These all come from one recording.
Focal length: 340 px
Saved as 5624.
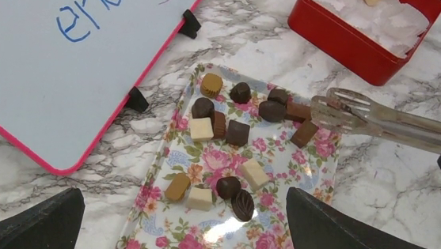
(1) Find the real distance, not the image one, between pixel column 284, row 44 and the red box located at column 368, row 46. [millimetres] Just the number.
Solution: 117
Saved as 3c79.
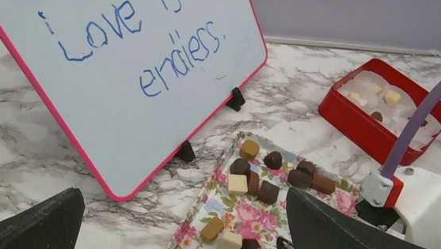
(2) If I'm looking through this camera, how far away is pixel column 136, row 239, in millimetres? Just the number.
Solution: 407
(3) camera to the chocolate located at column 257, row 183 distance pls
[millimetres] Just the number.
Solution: 481
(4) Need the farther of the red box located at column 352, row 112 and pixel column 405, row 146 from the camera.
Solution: red box located at column 352, row 112
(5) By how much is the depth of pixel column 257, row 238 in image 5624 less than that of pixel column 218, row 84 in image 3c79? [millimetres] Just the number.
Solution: 177
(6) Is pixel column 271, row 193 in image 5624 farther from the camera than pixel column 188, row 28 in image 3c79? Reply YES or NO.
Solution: NO.
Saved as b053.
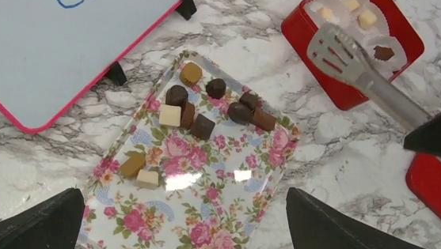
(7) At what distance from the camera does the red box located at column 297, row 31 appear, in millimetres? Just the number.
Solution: 553
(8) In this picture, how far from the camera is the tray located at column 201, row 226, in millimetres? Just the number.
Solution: 431
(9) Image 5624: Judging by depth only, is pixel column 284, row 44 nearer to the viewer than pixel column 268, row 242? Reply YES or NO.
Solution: NO.
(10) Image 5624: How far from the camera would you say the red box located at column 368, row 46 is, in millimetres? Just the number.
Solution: 505
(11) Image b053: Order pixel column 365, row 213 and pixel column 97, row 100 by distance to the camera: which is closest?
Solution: pixel column 97, row 100
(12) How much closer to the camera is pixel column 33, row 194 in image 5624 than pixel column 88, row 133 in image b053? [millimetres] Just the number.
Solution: 62
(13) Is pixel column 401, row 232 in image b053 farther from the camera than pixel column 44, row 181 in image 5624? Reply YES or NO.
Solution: YES.
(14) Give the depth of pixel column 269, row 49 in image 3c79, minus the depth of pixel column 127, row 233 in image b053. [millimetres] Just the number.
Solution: 356
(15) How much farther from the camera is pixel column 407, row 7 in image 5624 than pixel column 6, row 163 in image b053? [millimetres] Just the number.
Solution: 244
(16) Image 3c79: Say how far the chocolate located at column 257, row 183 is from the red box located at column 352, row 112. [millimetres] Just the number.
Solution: 232
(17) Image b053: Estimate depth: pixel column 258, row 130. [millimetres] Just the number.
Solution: 505
